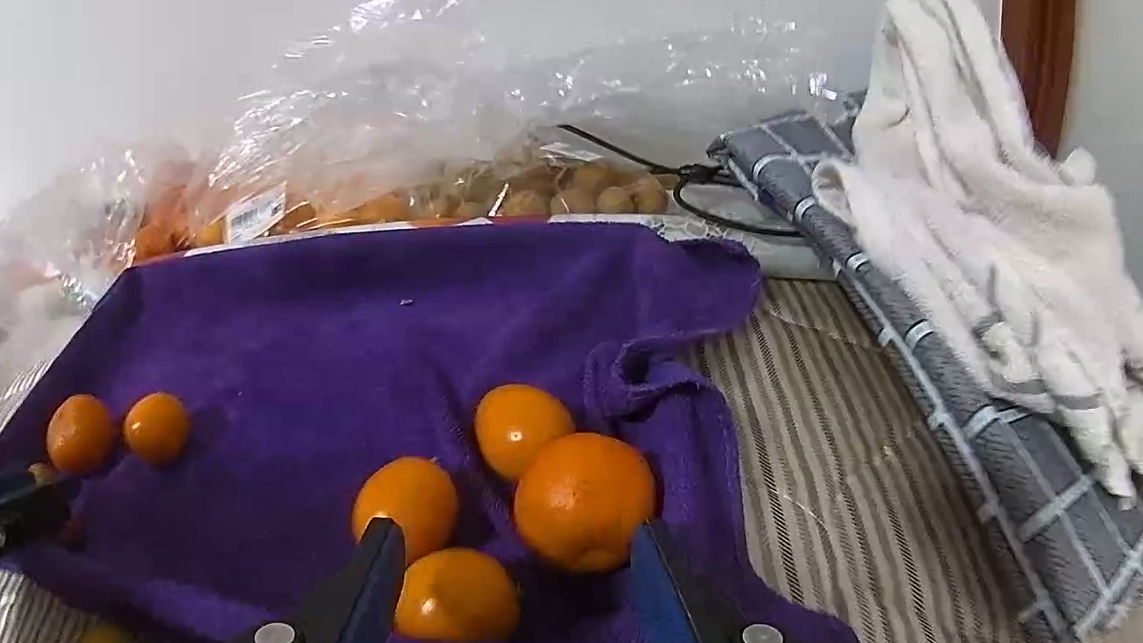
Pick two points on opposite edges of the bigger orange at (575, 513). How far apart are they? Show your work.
Actual size ≈ 3.9 cm
Edge pixels: (546, 561), (620, 441)
Size in pixels = √((620 - 546)² + (561 - 441)²) = 141 px
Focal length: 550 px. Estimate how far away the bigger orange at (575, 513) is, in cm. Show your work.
Distance from the camera = focal length × actual size / size in pixels = 550 × 3.9 / 141 = 15.2 cm
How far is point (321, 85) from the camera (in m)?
0.331
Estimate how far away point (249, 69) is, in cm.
34.7
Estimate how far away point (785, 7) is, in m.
0.276
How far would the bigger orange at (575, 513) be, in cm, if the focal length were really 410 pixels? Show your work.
Distance from the camera = focal length × actual size / size in pixels = 410 × 3.9 / 141 = 11.3 cm
